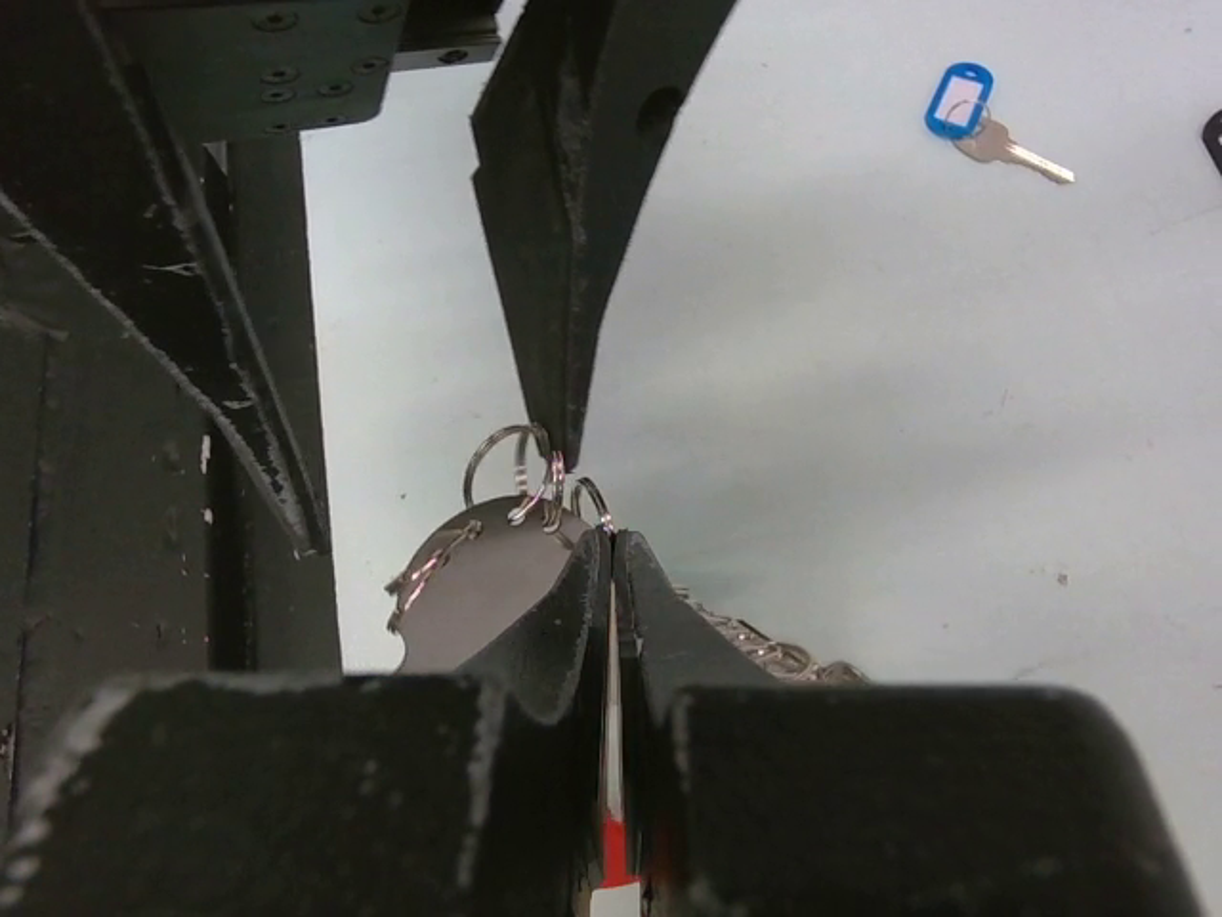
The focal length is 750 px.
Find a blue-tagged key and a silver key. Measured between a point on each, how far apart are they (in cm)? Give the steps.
Blue-tagged key: at (957, 109), depth: about 33.1 cm
Silver key: at (990, 144), depth: about 32.8 cm
Gap in the image plane: about 2.1 cm
Depth gap = 33.1 - 32.8 = 0.3 cm
Straight-line distance = sqrt(gap in the image plane^2 + depth gap^2) = sqrt(2.1^2 + 0.3^2) = 2.1 cm
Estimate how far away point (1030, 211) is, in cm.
31.6
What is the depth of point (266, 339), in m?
0.312
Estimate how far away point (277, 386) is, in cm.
30.3
